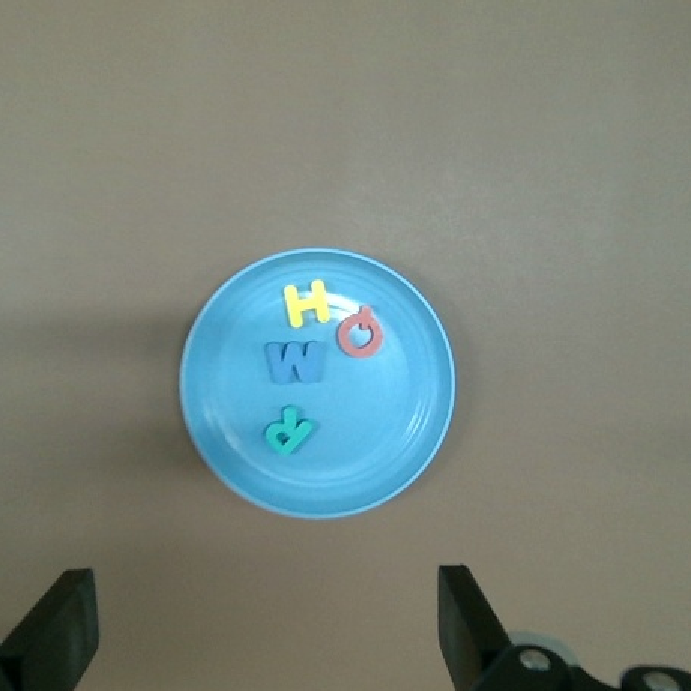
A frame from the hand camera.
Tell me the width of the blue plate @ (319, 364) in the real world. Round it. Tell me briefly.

From the image, the width of the blue plate @ (319, 364) is estimated at 0.20 m.

